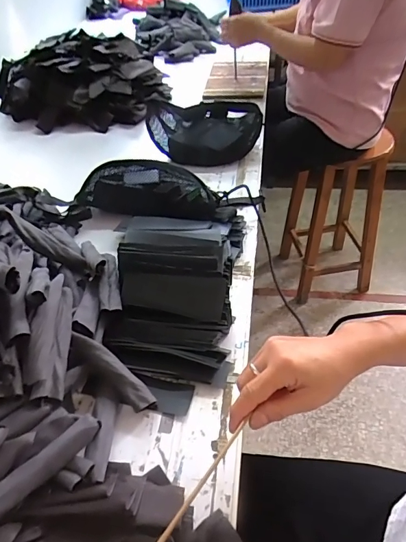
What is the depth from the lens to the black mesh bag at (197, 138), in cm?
95.4
